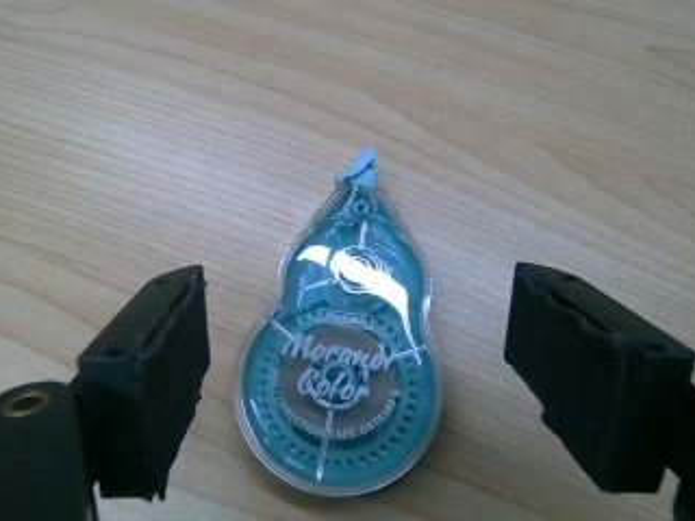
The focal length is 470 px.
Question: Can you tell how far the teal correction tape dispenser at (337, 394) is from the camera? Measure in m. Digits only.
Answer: 0.111

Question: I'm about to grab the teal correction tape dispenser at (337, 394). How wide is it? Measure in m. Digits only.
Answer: 0.043

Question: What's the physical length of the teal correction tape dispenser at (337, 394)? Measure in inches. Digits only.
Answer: 2.7

